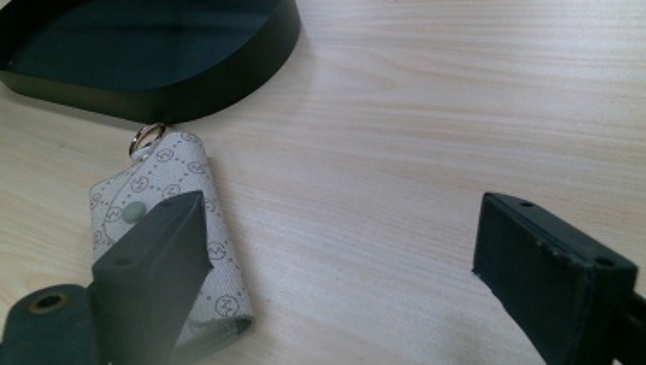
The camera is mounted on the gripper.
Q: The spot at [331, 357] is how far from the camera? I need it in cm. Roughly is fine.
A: About 14cm.
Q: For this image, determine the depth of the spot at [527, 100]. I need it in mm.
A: The camera is 184mm from the spot at [527, 100].
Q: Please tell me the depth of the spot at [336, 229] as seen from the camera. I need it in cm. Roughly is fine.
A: Roughly 17cm from the viewpoint.
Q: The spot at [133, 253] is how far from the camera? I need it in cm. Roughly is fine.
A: It's roughly 7cm from the lens.
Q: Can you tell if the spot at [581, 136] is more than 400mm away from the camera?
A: no
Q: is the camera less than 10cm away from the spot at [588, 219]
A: no
